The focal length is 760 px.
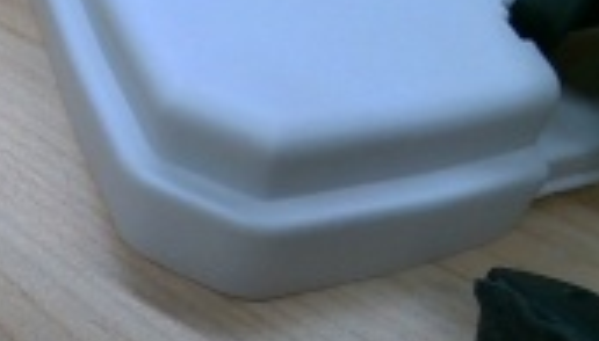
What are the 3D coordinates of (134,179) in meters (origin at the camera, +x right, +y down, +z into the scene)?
(-0.023, 0.001, 0.104)

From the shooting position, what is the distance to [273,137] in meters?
0.10

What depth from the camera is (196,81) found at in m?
0.10

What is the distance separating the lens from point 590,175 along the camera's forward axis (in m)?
0.13

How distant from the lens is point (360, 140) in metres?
0.10

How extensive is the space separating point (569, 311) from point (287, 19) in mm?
53

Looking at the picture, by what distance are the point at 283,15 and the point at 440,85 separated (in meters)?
0.02

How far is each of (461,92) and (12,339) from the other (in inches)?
2.80

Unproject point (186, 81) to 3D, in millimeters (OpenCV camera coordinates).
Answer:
(-15, -12, 101)

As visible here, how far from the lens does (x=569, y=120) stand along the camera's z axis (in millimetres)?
120

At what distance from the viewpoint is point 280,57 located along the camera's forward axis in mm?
106

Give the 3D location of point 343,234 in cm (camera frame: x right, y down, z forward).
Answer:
(0.6, 0.9, 10.9)

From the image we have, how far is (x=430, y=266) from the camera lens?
12.6 cm

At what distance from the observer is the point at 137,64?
0.10 metres

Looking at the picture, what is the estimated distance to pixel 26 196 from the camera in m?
0.12

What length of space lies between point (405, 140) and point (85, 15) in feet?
0.17
